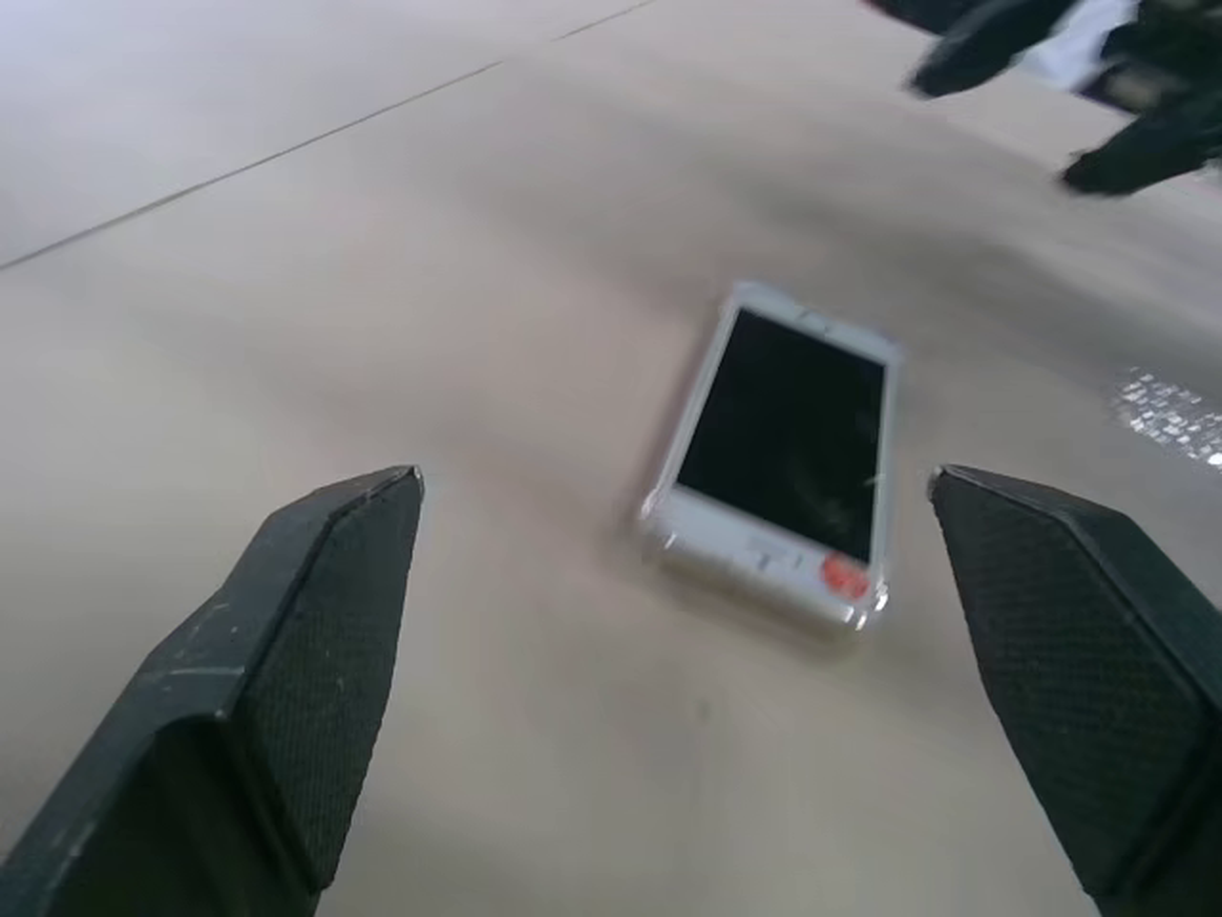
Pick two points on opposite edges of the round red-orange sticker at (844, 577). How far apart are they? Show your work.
Physical span ≈ 1.1 cm
Edges: (825, 561), (863, 593)
Span in pixels = √((863 - 825)² + (593 - 561)²) = 50 px
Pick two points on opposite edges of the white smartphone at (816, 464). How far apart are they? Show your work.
Physical span ≈ 5.8 cm
Edges: (684, 411), (891, 495)
Span in pixels = √((891 - 684)² + (495 - 411)²) = 223 px
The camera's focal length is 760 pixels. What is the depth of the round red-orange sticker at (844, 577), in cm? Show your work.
Depth = focal length · physical span / span in pixels = 760 · 1.1 / 50 = 16.7 cm
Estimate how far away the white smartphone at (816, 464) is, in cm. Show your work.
Depth = focal length · physical span / span in pixels = 760 · 5.8 / 223 = 19.8 cm
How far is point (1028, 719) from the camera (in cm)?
7.8
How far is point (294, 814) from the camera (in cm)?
6.3
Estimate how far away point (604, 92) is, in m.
0.327
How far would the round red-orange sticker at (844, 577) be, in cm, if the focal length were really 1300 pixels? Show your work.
Depth = focal length · physical span / span in pixels = 1300 · 1.1 / 50 = 28.6 cm
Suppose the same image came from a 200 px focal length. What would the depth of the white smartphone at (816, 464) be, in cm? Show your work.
Depth = focal length · physical span / span in pixels = 200 · 5.8 / 223 = 5.2 cm
